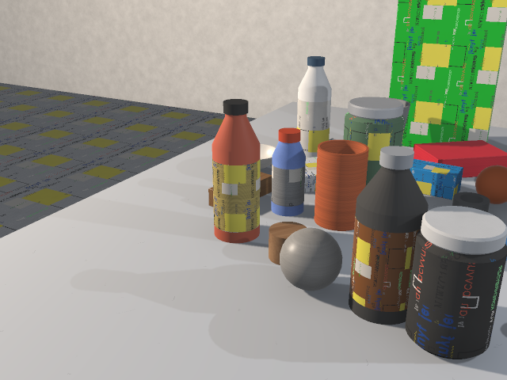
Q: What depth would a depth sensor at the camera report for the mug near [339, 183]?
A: 70.6 cm
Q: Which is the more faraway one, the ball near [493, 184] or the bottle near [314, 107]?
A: The bottle
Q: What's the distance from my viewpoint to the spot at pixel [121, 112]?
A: 386.3 cm
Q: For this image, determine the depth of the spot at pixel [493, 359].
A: 49.4 cm
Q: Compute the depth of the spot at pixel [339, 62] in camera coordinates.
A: 331.3 cm
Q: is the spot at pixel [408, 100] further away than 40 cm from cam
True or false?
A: True
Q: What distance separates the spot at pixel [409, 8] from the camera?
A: 98.4 cm
